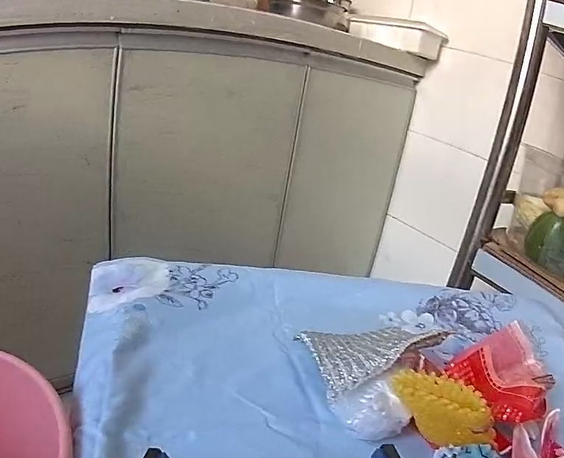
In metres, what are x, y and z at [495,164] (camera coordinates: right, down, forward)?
(0.302, -0.107, 0.600)

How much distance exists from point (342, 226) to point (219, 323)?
83.3 centimetres

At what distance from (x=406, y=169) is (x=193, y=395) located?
1036mm

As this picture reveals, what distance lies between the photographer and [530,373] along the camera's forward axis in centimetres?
30.1

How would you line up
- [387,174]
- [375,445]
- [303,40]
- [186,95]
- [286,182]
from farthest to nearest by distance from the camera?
[387,174], [286,182], [303,40], [186,95], [375,445]

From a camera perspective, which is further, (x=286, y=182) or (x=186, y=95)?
(x=286, y=182)

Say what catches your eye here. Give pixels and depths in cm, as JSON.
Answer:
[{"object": "metal shelf rack", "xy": [521, 86], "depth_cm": 55.6}, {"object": "yellow scrubber", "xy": [440, 407], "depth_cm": 22.2}, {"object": "light blue cloth", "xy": [241, 433], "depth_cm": 26.7}, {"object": "green squash", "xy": [558, 241], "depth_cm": 54.4}]

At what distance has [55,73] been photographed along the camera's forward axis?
61.9cm

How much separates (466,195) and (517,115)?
1.730ft

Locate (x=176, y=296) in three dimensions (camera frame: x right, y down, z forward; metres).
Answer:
(-0.092, 0.057, 0.387)

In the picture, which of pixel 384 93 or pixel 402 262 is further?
pixel 402 262

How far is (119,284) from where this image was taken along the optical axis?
0.40 metres

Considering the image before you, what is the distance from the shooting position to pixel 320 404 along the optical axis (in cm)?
30.5

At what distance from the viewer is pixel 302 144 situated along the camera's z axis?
0.98 metres

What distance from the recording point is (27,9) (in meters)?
0.54

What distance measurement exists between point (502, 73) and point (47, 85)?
3.078 ft

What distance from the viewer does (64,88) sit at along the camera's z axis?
0.64 metres

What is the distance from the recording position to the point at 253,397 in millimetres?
301
